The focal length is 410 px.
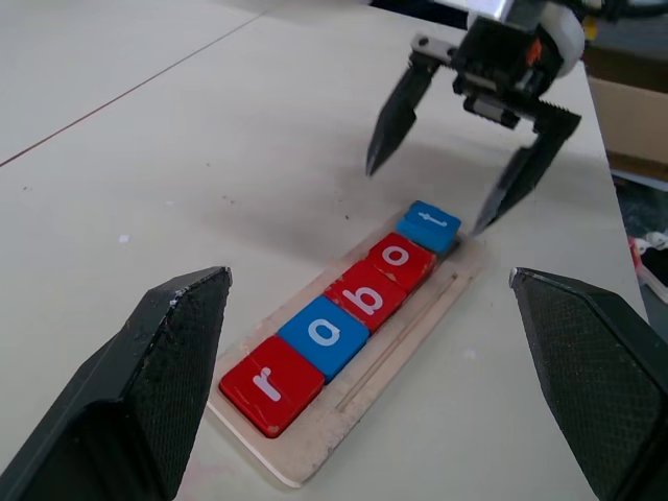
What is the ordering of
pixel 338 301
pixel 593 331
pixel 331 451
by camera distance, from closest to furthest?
pixel 593 331
pixel 331 451
pixel 338 301

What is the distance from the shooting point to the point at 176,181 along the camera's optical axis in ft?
0.796

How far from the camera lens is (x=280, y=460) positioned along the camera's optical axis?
14.7 cm

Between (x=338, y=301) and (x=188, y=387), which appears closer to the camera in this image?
(x=188, y=387)

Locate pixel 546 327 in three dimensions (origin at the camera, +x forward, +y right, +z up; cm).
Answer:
(8.7, 4.5, -1.6)

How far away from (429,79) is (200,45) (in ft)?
0.793

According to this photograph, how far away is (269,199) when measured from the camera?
247 millimetres

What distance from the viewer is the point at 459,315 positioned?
0.212 m

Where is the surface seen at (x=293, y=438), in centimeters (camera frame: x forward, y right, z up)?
(15.3, -1.5, -7.0)

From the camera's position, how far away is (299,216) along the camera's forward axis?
242 millimetres

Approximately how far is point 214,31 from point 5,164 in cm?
26.1

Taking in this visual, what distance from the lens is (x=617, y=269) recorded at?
25.6 cm

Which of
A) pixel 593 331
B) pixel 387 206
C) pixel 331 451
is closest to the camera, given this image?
pixel 593 331

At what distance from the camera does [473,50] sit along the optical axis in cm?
21.1

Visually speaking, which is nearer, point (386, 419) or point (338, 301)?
point (386, 419)

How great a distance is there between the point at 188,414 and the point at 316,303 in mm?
121

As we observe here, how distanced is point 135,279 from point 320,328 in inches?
3.51

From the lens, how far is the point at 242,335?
0.180 meters

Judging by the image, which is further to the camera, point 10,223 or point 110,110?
point 110,110

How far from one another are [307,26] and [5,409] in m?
0.461

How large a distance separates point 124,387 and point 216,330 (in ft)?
0.114

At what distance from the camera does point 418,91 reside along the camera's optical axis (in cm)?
25.9

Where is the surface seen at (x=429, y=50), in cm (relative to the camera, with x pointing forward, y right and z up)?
(23.9, 5.6, 11.8)
